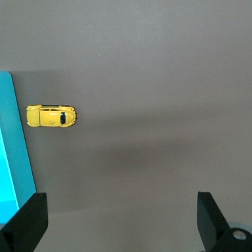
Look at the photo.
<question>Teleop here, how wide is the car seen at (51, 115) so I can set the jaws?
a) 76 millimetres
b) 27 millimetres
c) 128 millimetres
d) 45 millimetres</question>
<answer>d</answer>
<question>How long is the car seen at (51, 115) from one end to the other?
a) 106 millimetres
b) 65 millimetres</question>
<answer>a</answer>
